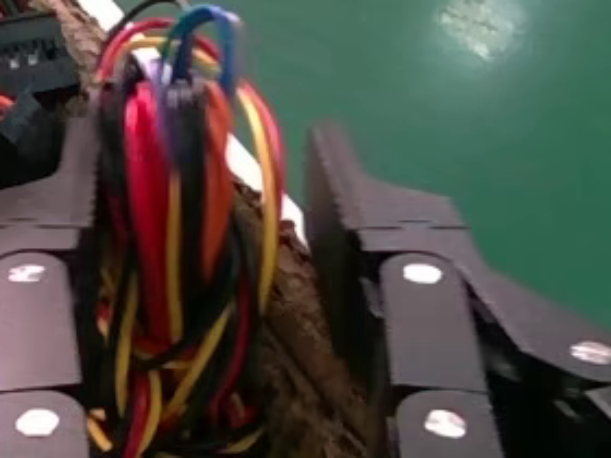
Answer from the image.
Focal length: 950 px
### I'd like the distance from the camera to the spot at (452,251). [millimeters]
126

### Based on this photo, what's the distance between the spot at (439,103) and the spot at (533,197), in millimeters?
170

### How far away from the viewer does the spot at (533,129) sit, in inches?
50.1

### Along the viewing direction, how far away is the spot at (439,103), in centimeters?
127.7

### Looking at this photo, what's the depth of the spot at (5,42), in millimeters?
177

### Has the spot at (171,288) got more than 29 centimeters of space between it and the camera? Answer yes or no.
No.

